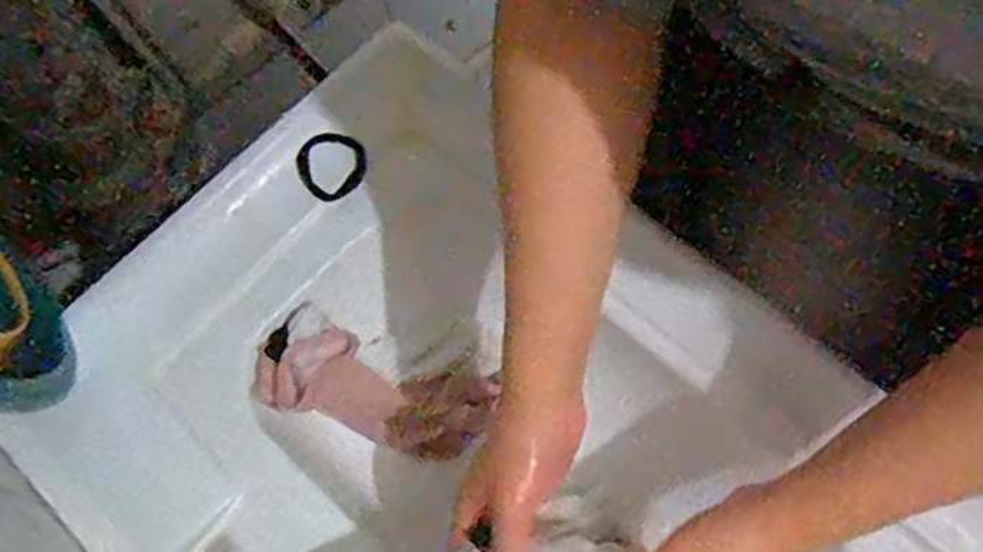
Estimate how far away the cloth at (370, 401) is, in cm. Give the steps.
Edges: (261, 345), (483, 432)
Physical size ≈ 17.3 cm
Size in the image = √((483 - 261)² + (432 - 345)²) = 238 px
Focal length ≈ 810 px
Depth = focal length · physical size / size in the image = 810 · 17.3 / 238 = 58.9 cm
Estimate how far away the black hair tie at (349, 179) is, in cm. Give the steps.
Edges: (295, 166), (367, 166)
Physical size ≈ 5.3 cm
Size in the image = 367 - 295 = 72 px
Depth = focal length · physical size / size in the image = 810 · 5.3 / 72 = 59.6 cm
